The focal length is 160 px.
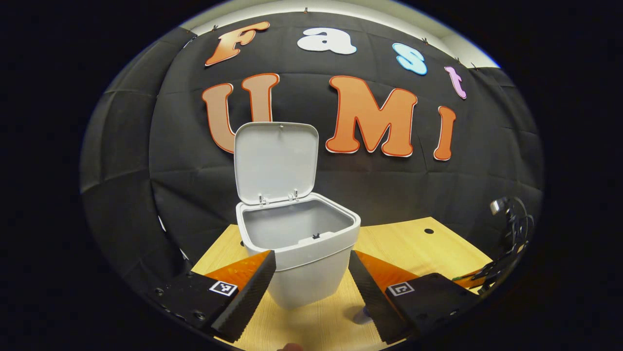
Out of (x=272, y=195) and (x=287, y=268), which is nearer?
(x=287, y=268)

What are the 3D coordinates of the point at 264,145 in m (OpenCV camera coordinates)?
(-0.117, -0.100, 0.368)

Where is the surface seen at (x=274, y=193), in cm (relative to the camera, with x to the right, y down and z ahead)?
(-10.5, 4.0, 43.6)

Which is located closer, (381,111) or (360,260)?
(360,260)

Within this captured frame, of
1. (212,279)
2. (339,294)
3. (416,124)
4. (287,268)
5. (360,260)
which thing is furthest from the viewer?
(416,124)

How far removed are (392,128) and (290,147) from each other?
443 millimetres

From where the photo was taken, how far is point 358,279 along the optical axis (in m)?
0.110

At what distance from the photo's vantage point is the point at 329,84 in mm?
487

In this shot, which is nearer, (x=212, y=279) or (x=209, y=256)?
(x=212, y=279)

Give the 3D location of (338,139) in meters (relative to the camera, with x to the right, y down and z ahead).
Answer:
(0.106, -0.181, 0.573)

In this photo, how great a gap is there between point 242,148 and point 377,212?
710 millimetres

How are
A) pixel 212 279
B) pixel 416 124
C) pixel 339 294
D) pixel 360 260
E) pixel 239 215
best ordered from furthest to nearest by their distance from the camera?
pixel 416 124 > pixel 339 294 > pixel 239 215 > pixel 360 260 > pixel 212 279

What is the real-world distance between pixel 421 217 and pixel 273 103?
3.493 ft

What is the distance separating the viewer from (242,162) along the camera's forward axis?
35.4 centimetres

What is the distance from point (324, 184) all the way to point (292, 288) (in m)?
0.481

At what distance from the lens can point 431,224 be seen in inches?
28.76

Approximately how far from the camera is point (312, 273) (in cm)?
26.0

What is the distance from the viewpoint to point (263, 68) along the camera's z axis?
0.451 meters

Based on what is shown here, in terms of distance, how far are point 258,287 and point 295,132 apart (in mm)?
388

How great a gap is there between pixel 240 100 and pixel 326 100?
0.340m

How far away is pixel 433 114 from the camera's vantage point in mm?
536

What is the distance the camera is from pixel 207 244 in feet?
2.403

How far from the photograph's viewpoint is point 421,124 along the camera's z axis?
55.3cm
